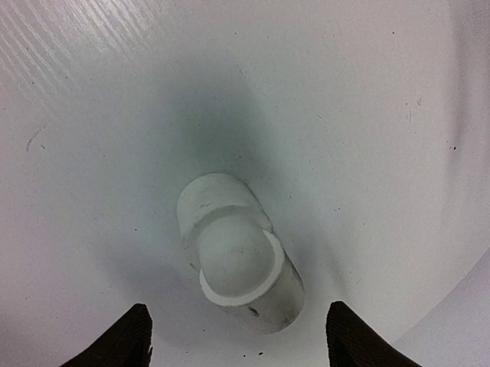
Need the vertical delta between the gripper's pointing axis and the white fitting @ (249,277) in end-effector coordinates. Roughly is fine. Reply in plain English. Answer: That's 1 in up, gripper frame.
